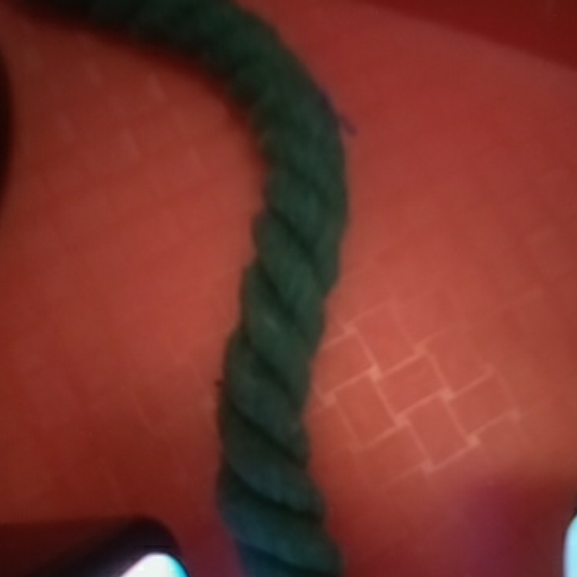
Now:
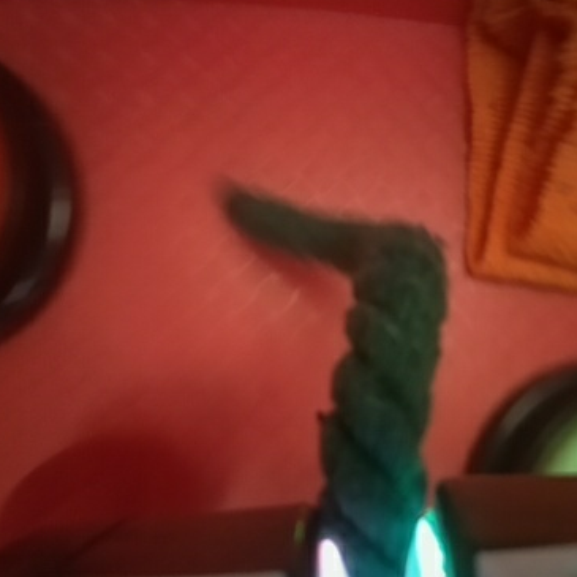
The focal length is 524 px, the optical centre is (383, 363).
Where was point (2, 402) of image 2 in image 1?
out of view
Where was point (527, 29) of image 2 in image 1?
out of view
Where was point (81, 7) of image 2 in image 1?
out of view
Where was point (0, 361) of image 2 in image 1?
out of view
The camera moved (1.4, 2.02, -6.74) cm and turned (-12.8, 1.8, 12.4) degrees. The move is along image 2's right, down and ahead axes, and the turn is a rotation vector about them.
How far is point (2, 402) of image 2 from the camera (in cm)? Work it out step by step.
In image 1: out of view, so can't triangulate
Depth: about 13.8 cm
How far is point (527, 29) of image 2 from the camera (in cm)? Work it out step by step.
In image 1: out of view, so can't triangulate
Depth: about 13.6 cm
